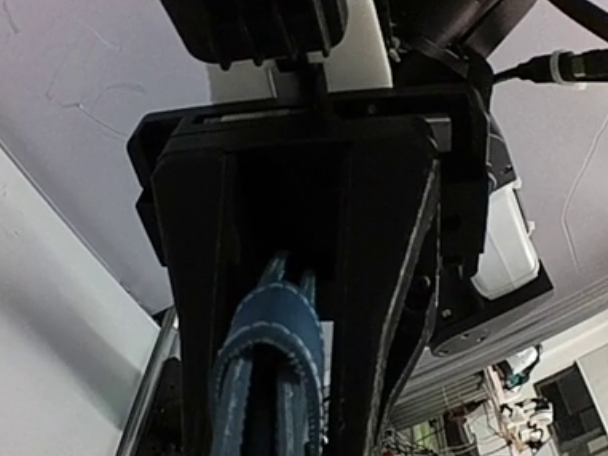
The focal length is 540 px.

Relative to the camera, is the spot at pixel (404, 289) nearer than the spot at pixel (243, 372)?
No.
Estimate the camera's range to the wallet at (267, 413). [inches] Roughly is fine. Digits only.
3
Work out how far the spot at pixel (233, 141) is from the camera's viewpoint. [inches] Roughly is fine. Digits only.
5
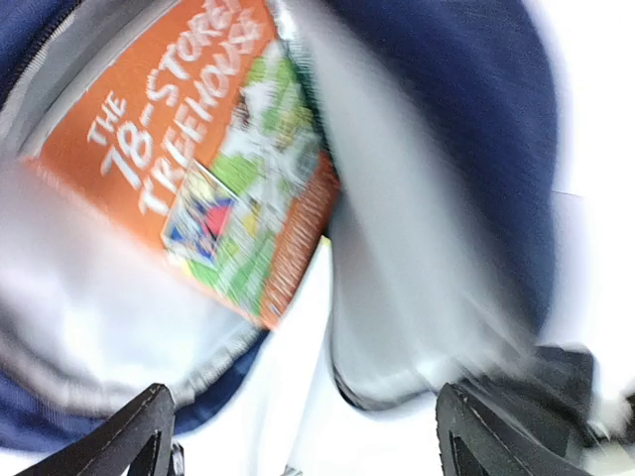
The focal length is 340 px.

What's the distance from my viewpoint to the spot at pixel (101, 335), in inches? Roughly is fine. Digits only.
5
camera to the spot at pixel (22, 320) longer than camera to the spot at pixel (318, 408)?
No.
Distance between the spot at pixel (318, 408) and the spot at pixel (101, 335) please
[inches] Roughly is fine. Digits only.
26
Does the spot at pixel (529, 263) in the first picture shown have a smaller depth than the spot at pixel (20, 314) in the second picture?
No.
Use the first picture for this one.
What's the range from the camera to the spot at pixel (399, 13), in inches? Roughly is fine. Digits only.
7
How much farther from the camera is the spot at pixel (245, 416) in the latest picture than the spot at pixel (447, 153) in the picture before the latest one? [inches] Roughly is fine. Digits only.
12
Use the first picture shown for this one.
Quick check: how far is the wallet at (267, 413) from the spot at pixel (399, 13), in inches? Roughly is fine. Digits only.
6
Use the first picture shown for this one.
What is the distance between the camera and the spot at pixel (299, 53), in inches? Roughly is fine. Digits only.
5
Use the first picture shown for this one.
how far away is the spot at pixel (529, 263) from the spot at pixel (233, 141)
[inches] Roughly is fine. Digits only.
13
